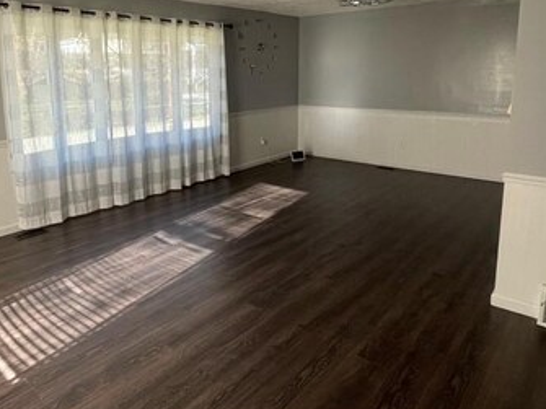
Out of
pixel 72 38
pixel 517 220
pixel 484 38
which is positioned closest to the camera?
pixel 517 220

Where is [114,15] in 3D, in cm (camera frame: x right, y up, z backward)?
(-159, 189, -373)

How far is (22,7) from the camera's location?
10.0 ft

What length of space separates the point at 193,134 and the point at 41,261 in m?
2.46

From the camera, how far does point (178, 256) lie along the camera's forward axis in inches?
129

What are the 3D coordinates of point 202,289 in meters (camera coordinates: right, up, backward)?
(-0.49, -0.54, -2.84)

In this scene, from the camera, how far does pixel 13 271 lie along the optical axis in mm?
2927

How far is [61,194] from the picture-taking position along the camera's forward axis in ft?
12.4

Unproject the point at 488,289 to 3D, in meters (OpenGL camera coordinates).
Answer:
(1.36, -0.51, -3.01)

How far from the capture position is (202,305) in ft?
8.73

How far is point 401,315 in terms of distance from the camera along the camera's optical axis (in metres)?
2.68

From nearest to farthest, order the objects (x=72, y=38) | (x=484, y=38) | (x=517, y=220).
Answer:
1. (x=517, y=220)
2. (x=72, y=38)
3. (x=484, y=38)

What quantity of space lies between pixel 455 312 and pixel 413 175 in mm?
3444

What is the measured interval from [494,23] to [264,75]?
2.98 metres

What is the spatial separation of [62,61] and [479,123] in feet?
16.3

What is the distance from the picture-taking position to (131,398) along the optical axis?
1.95 m

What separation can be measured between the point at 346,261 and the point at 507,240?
1.06 metres

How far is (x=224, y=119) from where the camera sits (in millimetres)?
5349

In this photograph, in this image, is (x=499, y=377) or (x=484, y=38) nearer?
(x=499, y=377)

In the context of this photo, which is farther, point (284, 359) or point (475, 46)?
point (475, 46)

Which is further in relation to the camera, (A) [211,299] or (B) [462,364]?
(A) [211,299]

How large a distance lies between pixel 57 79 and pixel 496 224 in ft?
14.0

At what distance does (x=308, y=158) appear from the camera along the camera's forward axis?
6.83m
